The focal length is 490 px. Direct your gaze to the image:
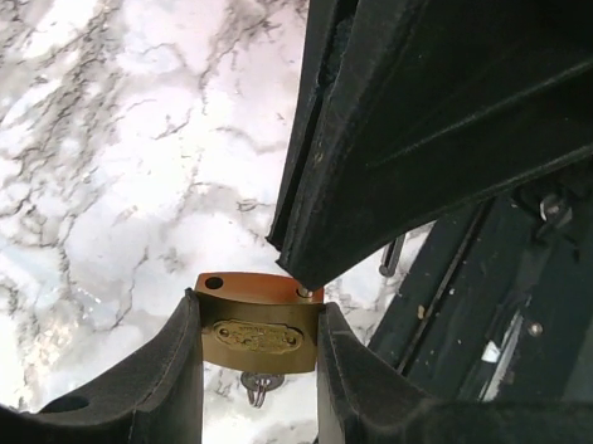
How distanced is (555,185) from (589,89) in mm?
340

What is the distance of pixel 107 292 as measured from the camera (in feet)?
0.972

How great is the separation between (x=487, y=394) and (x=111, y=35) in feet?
1.199

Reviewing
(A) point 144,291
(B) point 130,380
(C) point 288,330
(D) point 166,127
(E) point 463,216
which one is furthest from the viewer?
(E) point 463,216

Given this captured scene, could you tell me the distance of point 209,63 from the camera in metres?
0.348

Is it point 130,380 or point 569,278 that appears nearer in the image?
point 130,380

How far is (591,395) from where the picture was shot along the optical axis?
383 millimetres

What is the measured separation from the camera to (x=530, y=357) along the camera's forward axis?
1.228 feet

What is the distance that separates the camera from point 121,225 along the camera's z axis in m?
0.307

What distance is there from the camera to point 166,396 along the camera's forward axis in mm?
77

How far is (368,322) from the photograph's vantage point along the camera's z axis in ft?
1.124

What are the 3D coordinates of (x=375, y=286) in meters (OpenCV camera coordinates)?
(0.056, 0.046, 0.350)

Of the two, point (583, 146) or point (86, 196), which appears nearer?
point (583, 146)

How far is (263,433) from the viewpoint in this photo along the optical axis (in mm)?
32

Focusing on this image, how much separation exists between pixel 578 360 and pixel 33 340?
0.394m

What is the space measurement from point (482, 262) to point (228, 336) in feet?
0.953

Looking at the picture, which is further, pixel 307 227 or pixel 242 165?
pixel 242 165

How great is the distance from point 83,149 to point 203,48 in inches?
4.29

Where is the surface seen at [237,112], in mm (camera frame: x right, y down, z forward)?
(-41, -76, 346)

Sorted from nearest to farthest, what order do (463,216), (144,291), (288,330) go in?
(288,330)
(144,291)
(463,216)

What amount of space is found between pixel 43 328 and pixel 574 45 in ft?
0.951

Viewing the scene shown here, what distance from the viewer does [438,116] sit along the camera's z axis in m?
0.105

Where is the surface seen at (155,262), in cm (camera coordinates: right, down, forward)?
(-8.9, 2.6, 30.8)
